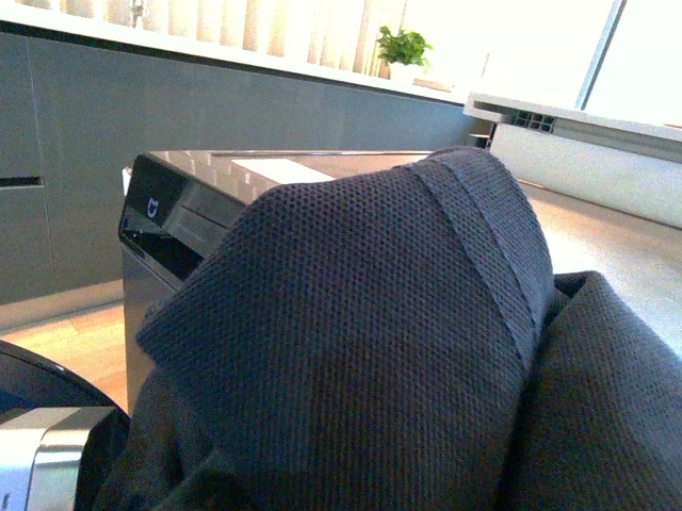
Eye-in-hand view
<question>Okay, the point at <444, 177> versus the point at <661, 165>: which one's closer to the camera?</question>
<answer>The point at <444, 177></answer>
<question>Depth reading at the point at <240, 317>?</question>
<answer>About 6.6 centimeters</answer>
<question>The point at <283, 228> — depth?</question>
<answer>About 6.5 centimeters</answer>
